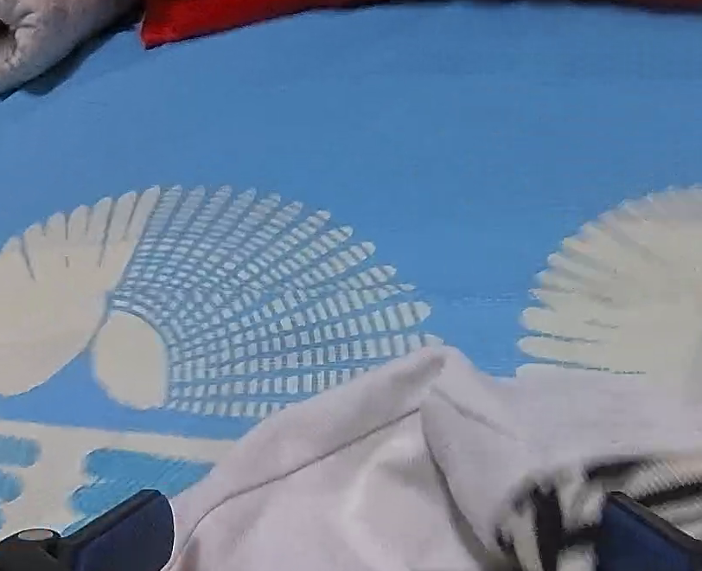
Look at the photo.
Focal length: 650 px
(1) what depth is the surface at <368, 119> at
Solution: Around 37.5 cm
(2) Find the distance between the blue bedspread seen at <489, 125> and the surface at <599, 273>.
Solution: Around 13.5 cm
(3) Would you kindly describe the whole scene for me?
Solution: A blue fabric surface with cream, shell-like fan patterns fills most of the view, with a rumpled pale cloth lying across the front. Something red and a greyish-white item sit along the top edge, and dark gripper tips show in the bottom corners.
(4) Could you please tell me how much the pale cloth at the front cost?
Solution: I'm sorry, but the photo doesn't show what the cloth cost.
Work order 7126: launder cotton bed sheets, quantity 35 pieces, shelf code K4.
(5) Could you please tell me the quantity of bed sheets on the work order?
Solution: 35 pieces.
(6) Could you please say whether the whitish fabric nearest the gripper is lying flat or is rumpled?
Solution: It is rumpled, with raised folds.
